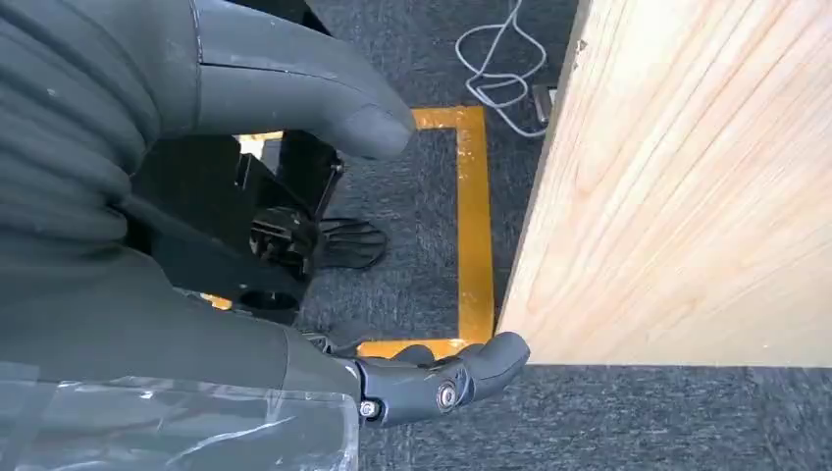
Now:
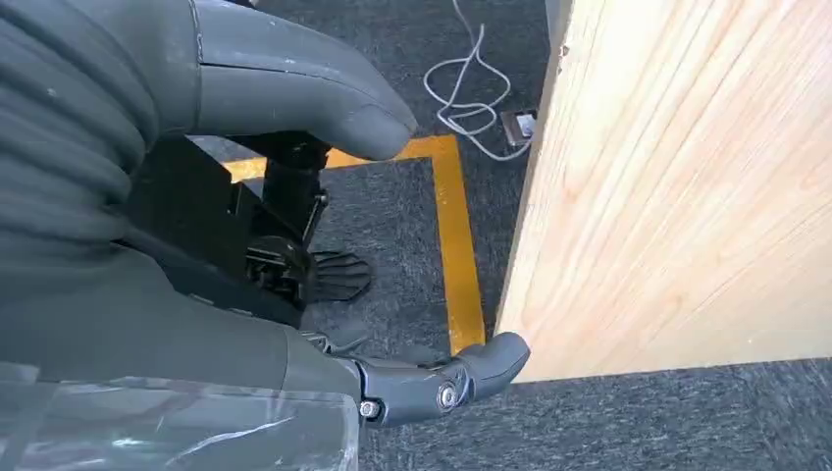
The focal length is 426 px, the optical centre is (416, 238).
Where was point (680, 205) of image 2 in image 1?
[701, 209]
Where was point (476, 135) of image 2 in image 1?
[504, 108]
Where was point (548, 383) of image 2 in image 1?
[553, 367]
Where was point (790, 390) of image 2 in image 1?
[803, 397]
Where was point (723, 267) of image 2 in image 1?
[744, 273]
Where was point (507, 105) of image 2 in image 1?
[541, 77]
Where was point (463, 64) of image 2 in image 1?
[498, 30]
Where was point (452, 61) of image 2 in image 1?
[487, 27]
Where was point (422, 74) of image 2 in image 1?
[454, 39]
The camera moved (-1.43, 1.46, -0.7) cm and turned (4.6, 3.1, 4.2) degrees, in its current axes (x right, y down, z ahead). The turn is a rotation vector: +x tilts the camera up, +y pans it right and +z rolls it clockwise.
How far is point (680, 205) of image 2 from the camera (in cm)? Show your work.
Match in image 1: (701, 209)
Lens distortion: small
With the camera's turn undone = (701, 209) rotated by (-4.6, -3.1, -4.2) degrees = (666, 224)
Parallax in y = 224 − 205 = 19 px
Pixels from centre = 224 − 238 = -14 px
Depth = (focal length × move down − pixels from centre × move ahead) / parallax = (426 × 1.46 − (-14) × (-0.7)) / 19 = (621.96 − 9.8) / 19 = 612.16 / 19 = 32.2 cm
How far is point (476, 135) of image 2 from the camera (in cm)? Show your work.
Match in image 1: (504, 108)
Lens distortion: small
With the camera's turn undone = (504, 108) rotated by (-4.6, -3.1, -4.2) degrees = (470, 140)
Parallax in x = 470 − 476 = -6 px, too small to triangulate
Estimated depth ≈ 115.9 cm
